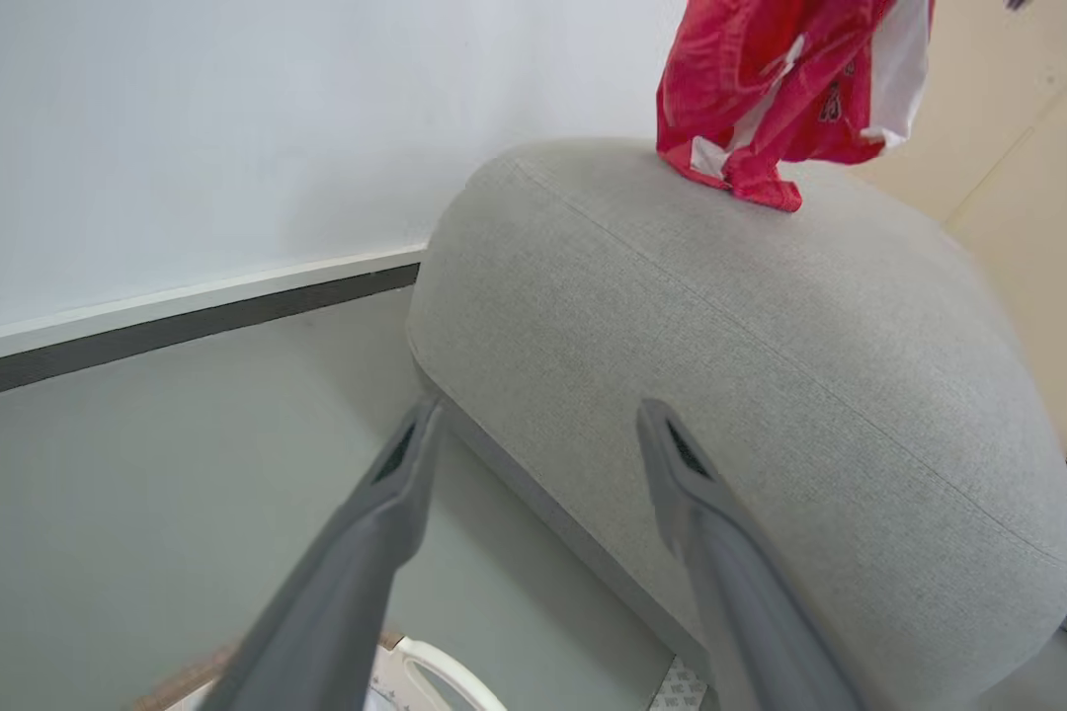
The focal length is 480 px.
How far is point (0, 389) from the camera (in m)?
0.418
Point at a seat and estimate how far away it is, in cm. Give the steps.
Position in the image: (737, 326)
Endpoints: (515, 150), (1030, 659)
Size in the image = sqrt((1030 - 515)^2 + (659 - 150)^2) = 724 px
Real size: about 50.9 cm
Depth = focal length * real size / size in the image = 480 * 50.9 / 724 = 33.7 cm
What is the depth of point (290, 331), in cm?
61.0
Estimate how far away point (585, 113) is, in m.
0.816
